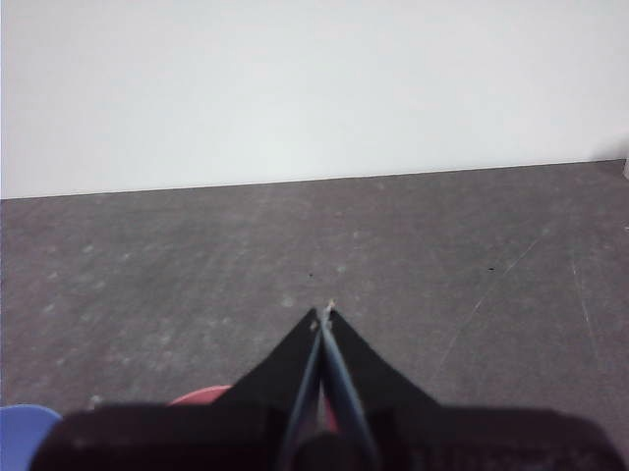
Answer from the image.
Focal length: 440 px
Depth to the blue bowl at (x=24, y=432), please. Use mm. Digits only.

368

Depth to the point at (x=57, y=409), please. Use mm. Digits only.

441

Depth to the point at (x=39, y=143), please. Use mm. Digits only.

835

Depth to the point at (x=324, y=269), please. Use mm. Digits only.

591

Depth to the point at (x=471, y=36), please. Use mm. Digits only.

679

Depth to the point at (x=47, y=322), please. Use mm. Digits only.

559

